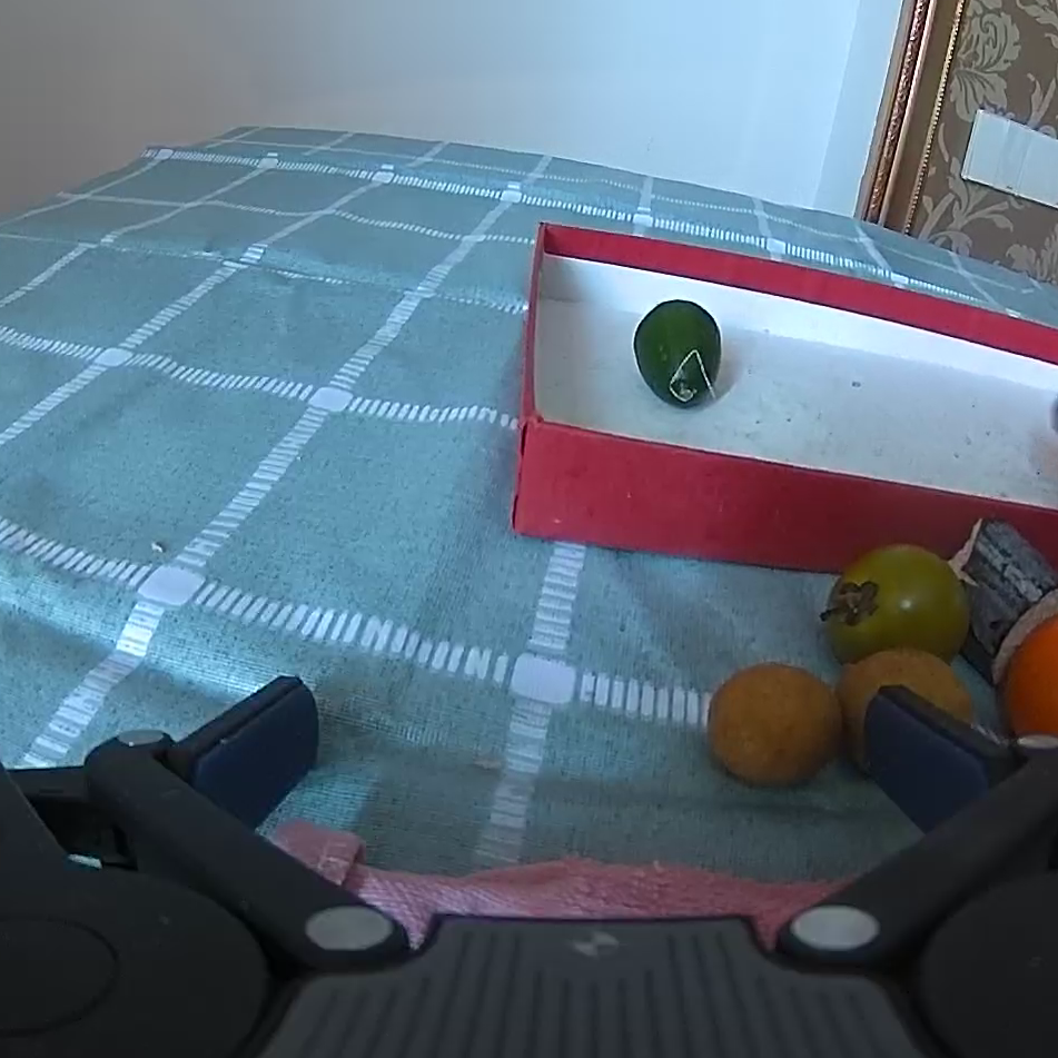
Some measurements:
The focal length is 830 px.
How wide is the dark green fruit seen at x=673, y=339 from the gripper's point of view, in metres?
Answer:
Approximately 0.030 metres.
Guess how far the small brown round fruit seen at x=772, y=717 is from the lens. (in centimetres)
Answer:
Approximately 15.1 centimetres.
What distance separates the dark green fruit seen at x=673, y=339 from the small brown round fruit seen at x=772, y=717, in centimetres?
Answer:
Approximately 16.3 centimetres.
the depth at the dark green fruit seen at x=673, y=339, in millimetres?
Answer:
Approximately 283 millimetres.
